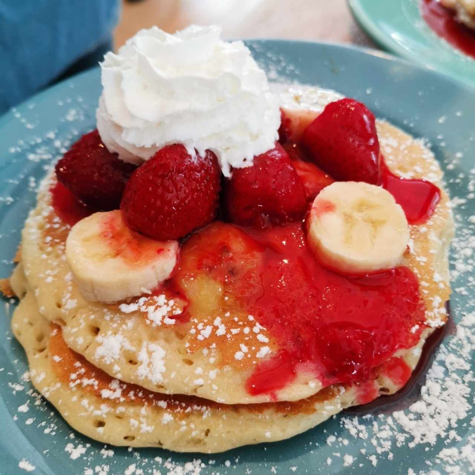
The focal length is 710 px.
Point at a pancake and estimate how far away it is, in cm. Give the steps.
Location: (208, 303)
Edges: (65, 337), (451, 233)
Size in the image = √((451 − 65)² + (337 − 233)²) = 400 px
Physical size ≈ 12.3 cm
Distance from the camera = focal length × physical size / size in the image = 710 × 12.3 / 400 = 21.8 cm
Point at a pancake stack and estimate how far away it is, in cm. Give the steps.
Location: (199, 332)
Edges: (33, 372), (445, 272)
Size in the image = √((445 − 33)² + (372 − 272)²) = 424 px
Physical size ≈ 13.0 cm
Distance from the camera = focal length × physical size / size in the image = 710 × 13.0 / 424 = 21.8 cm
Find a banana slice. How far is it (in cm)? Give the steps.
Location: (116, 258)
Edges: (66, 248), (172, 269)
Size in the image = √((172 − 66)² + (269 − 248)²) = 108 px
Physical size ≈ 3.3 cm
Distance from the camera = focal length × physical size / size in the image = 710 × 3.3 / 108 = 21.7 cm
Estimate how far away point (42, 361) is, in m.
0.229
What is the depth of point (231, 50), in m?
0.229
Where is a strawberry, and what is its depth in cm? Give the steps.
Location: (172, 193)
Edges: (127, 223), (217, 163)
Size in the image = √((217 − 127)² + (223 − 163)²) = 108 px
Physical size ≈ 3.3 cm
Distance from the camera = focal length × physical size / size in the image = 710 × 3.3 / 108 = 21.7 cm
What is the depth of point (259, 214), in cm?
22.9
